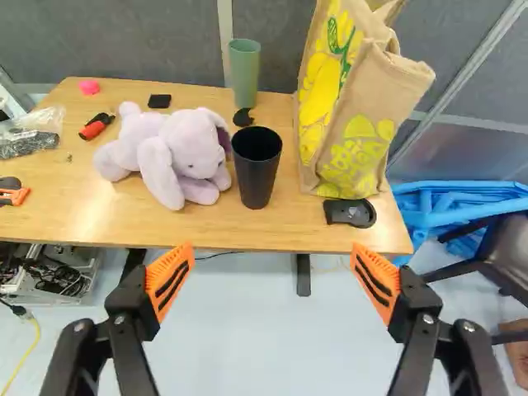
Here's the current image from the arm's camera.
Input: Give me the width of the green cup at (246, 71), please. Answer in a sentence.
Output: I'd say 78 millimeters.
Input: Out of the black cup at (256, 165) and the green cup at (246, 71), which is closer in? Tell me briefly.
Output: The black cup, I think.
